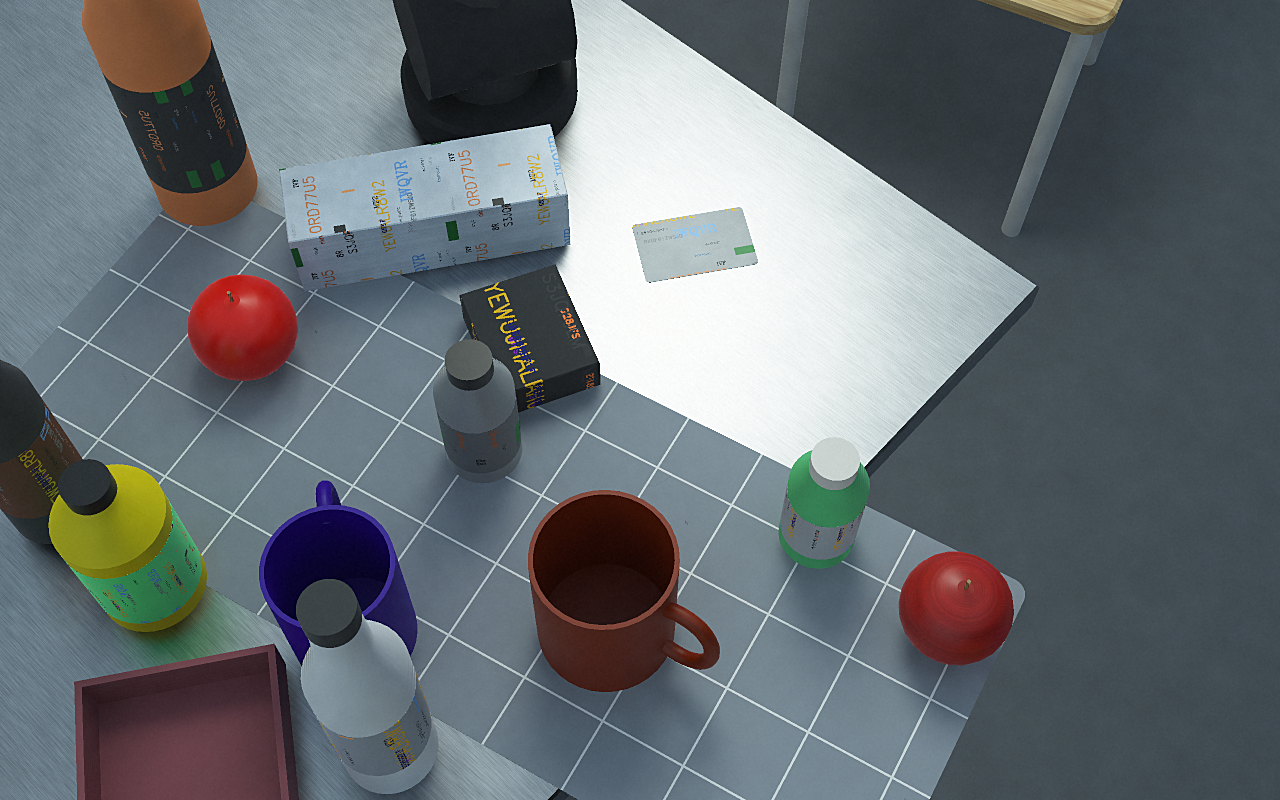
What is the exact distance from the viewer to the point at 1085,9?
1.907 metres

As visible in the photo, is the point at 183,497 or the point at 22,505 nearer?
the point at 22,505

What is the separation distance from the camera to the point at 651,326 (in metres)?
1.106

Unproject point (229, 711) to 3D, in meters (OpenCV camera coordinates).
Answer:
(-0.259, 0.196, 0.958)

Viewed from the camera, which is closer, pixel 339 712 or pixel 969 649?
pixel 339 712

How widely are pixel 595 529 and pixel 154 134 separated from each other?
0.419 meters

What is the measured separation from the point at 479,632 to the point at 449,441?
0.415 feet

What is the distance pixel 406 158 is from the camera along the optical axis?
3.612 ft

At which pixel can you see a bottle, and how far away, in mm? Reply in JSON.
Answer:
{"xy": [824, 504], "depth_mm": 941}

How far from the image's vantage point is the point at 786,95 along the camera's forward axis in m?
2.268

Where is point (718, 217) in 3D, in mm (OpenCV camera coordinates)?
(60, -138, 1154)

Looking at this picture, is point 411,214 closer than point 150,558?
No

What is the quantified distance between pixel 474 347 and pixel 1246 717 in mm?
1379

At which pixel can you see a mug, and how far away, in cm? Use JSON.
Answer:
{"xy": [610, 583], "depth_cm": 100.1}

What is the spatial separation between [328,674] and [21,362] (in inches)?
17.41

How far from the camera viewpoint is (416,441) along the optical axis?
1.057 meters

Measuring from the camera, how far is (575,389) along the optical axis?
42.20 inches

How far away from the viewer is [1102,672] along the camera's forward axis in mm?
1957

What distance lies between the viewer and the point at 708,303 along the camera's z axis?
111.6cm
